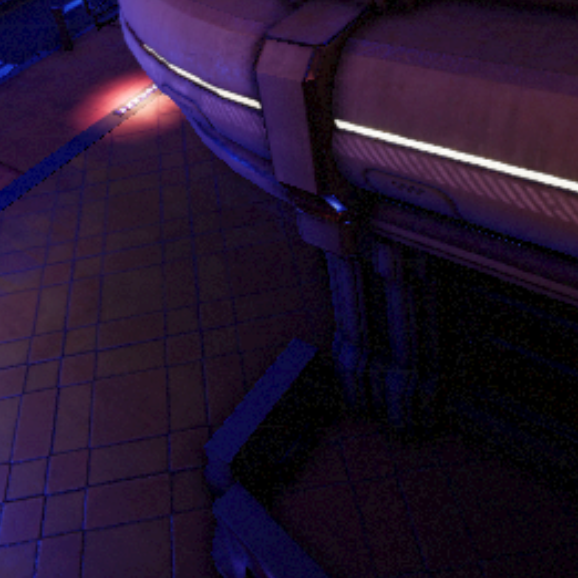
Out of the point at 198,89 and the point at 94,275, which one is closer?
the point at 198,89

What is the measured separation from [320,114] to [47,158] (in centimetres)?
915

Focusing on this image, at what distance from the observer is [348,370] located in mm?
7531

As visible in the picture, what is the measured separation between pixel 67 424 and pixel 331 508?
306 centimetres

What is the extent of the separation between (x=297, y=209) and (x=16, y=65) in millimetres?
12929

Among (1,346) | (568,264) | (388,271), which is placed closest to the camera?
(568,264)

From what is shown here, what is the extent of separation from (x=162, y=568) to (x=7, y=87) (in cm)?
1101

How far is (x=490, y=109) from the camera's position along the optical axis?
3.76 metres

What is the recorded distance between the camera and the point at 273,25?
442 centimetres

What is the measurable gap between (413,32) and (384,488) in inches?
186

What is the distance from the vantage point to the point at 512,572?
6.89m

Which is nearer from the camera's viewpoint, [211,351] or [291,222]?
[211,351]

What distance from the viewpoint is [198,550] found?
7.25 metres

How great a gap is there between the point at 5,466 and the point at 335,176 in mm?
5488

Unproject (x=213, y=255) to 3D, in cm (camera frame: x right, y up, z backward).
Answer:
(-107, 52, -991)

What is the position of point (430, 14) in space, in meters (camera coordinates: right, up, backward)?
(0.87, 1.69, -4.23)

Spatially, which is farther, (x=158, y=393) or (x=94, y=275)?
(x=94, y=275)

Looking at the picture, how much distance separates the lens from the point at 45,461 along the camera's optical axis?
26.4 ft

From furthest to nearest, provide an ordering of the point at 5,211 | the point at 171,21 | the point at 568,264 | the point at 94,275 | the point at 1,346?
the point at 5,211 > the point at 94,275 > the point at 1,346 > the point at 171,21 > the point at 568,264

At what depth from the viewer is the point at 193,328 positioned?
9.06 meters

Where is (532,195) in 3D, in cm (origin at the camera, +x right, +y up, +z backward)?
(126, 52, -387)

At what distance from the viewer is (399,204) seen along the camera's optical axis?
5191mm

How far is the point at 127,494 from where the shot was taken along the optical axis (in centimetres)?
769
